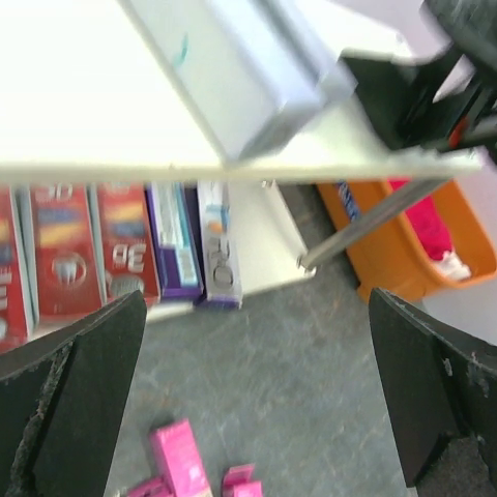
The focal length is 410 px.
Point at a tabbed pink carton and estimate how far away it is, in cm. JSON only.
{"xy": [179, 465], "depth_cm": 42.5}
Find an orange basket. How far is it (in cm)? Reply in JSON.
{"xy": [389, 259], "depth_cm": 69.2}
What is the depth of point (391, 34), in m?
0.471
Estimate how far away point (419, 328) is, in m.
0.102
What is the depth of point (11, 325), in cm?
33.7
